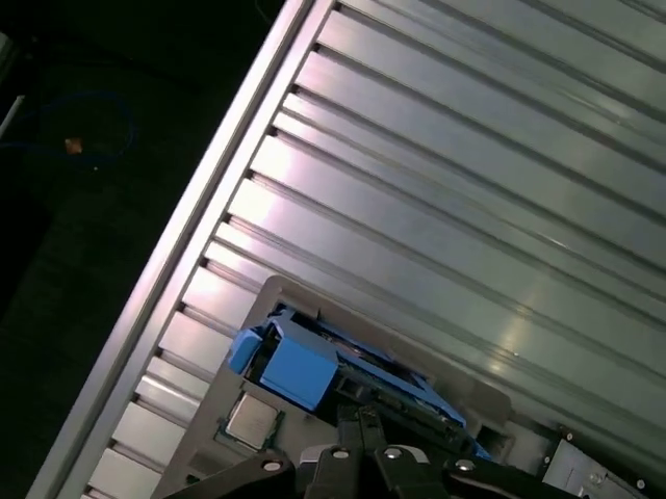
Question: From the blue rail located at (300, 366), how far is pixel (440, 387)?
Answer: The distance is about 18.9 cm.

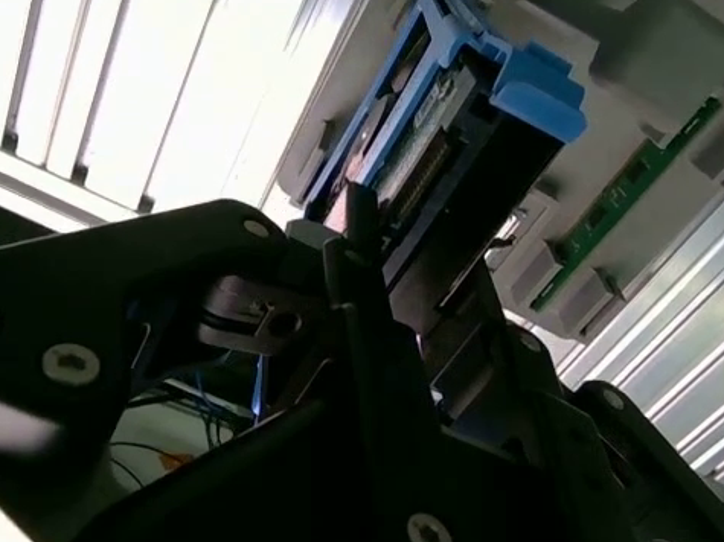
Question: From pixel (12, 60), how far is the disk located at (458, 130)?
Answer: The distance is about 28.0 cm.

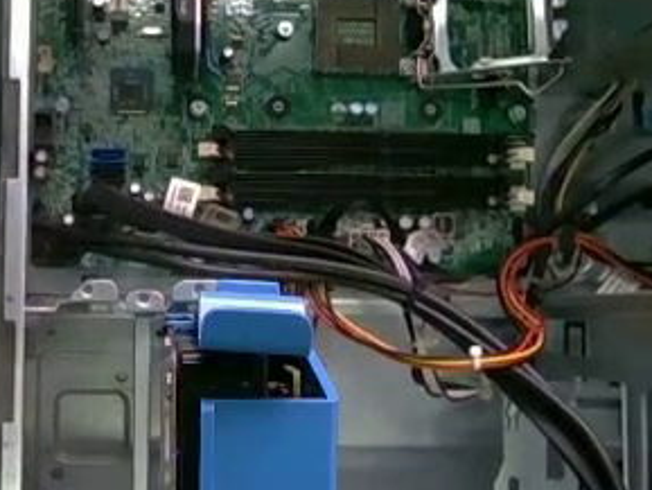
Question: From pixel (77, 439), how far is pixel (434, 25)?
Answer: The distance is about 26.6 cm.

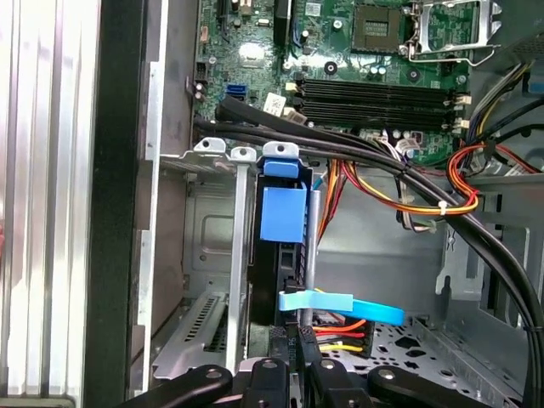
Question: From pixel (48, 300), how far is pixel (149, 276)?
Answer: The distance is about 24.4 cm.

